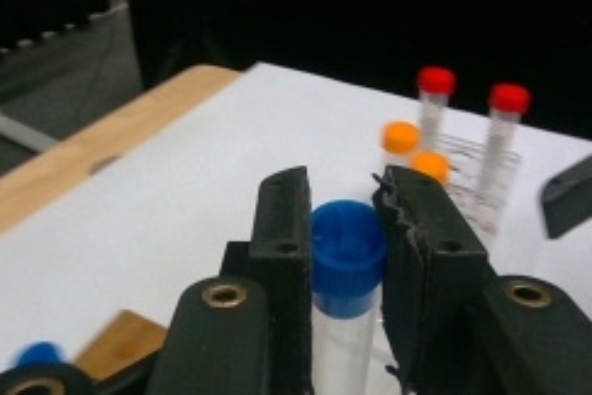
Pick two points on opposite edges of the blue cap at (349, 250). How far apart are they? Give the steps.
Real span ≈ 2.2 cm
Edge pixels: (349, 201), (349, 318)
Apparent span = 318 - 201 = 117 px
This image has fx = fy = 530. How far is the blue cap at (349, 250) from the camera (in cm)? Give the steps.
Distance from the camera = focal length · real span / apparent span = 530 · 2.2 / 117 = 10.0 cm
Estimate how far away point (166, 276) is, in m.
0.38
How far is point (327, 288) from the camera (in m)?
0.09
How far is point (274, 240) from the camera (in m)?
0.08
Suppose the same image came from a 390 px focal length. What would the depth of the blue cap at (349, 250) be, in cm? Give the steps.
Distance from the camera = focal length · real span / apparent span = 390 · 2.2 / 117 = 7.3 cm
